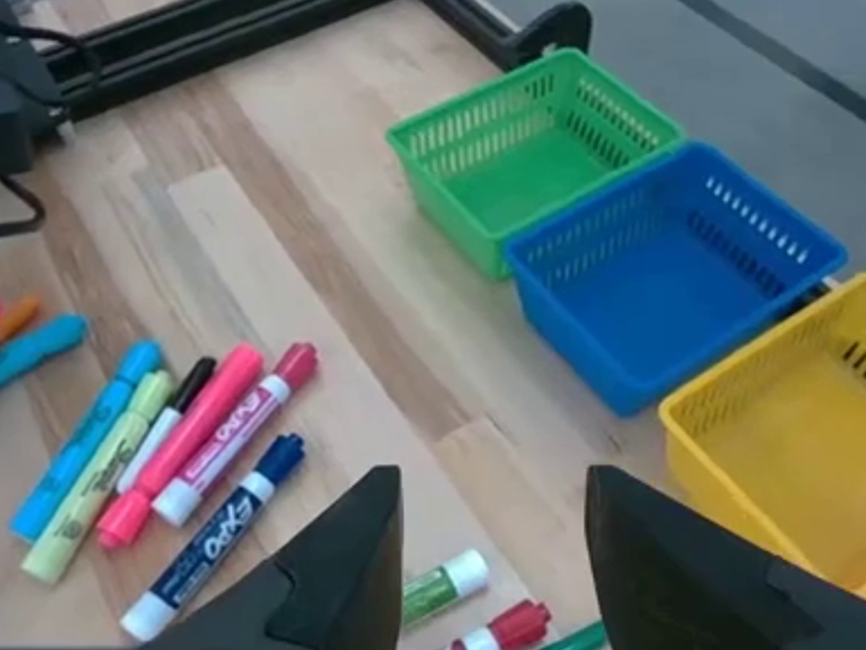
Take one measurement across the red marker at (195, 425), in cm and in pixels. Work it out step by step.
Physical size ~ 12.5 cm
Opposite edges: (105, 544), (253, 350)
Size in the image = sqrt((253 - 105)**2 + (544 - 350)**2) = 244 px
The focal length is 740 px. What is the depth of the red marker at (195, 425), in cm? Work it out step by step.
Distance from the camera = focal length * physical size / size in the image = 740 * 12.5 / 244 = 37.9 cm
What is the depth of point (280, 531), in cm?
37.1
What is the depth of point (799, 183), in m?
1.702
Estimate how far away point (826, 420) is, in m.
0.392
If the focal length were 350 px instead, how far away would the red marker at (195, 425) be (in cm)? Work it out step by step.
Distance from the camera = focal length * physical size / size in the image = 350 * 12.5 / 244 = 17.9 cm
